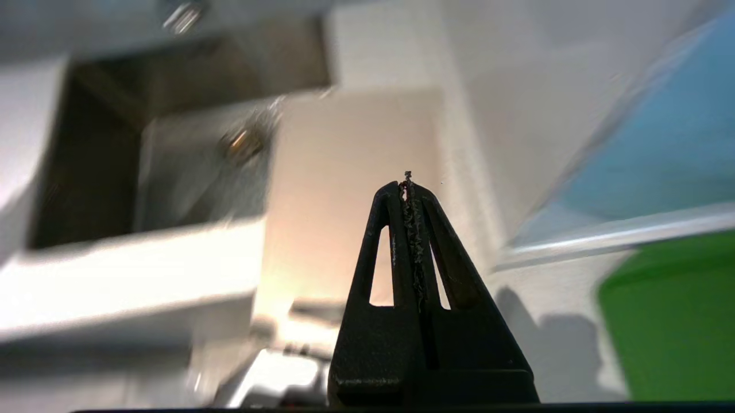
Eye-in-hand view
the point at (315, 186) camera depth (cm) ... 54.3
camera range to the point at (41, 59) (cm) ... 75.9
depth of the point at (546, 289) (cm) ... 45.3
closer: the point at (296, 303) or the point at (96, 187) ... point at (296, 303)
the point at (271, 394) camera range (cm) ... 97.0
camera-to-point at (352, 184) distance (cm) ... 53.8
